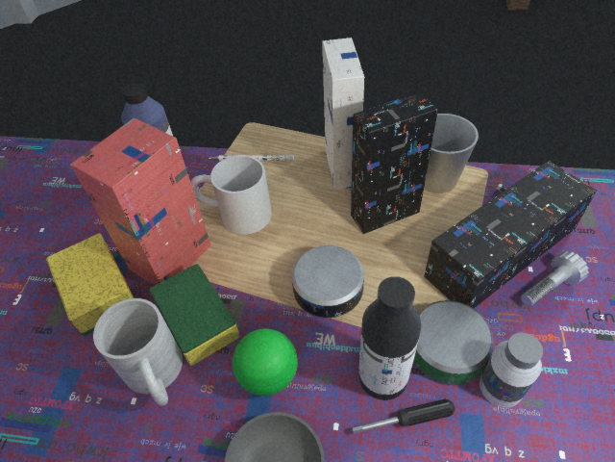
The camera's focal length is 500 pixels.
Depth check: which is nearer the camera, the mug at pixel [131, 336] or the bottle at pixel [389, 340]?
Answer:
The bottle
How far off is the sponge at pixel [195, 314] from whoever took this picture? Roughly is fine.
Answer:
0.55 metres
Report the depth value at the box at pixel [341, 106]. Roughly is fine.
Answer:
0.60 metres
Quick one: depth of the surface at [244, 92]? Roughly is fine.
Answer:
2.38 metres
